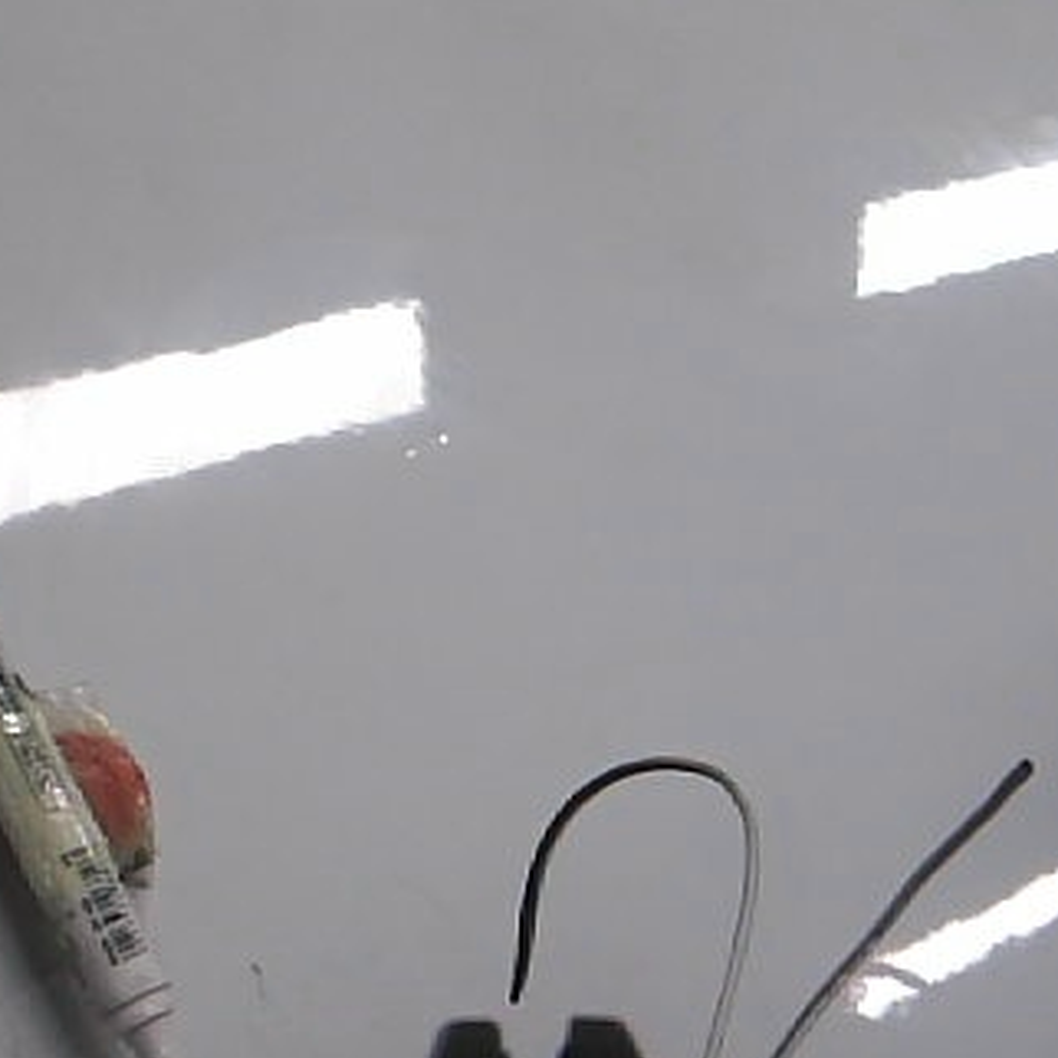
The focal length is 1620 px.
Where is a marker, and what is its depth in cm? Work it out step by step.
Position in the image: (21, 773)
Edge pixels: (5, 833), (81, 795)
Span in the image = sqrt((81 - 5)^2 + (833 - 795)^2) = 85 px
Actual span ≈ 1.5 cm
Depth = focal length * actual span / span in the image = 1620 * 1.5 / 85 = 28.6 cm
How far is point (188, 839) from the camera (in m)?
0.333
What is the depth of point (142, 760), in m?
0.334
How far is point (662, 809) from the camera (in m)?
0.383
